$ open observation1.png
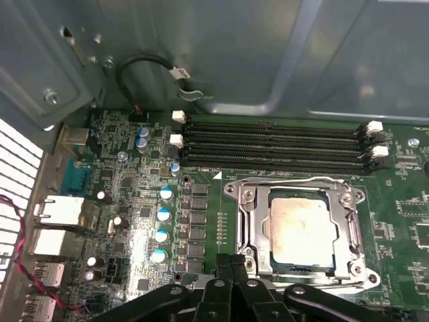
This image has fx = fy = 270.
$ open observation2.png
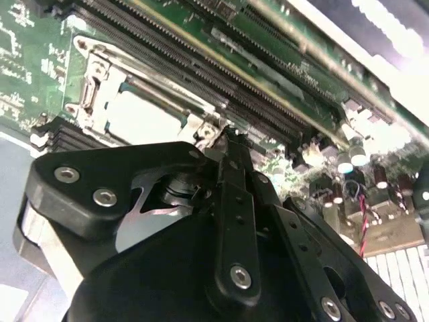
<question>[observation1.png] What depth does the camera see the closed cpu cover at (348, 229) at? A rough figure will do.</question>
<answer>7 inches</answer>
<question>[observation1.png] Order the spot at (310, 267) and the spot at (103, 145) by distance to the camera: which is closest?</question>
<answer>The spot at (310, 267)</answer>
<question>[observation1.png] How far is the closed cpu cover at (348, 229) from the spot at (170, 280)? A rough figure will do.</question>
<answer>5 inches</answer>
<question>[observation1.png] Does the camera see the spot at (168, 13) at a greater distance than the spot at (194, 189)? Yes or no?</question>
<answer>No</answer>
